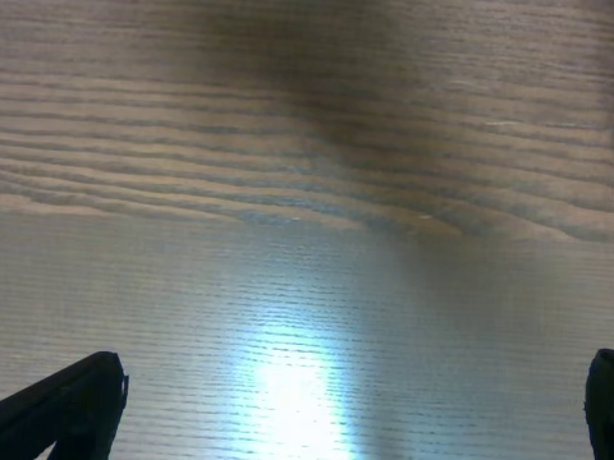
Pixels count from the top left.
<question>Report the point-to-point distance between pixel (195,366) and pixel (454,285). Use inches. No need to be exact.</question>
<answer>7</answer>
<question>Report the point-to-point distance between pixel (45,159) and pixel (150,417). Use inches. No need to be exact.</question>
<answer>7</answer>
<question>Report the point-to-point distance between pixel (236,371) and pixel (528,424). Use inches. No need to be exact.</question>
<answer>8</answer>
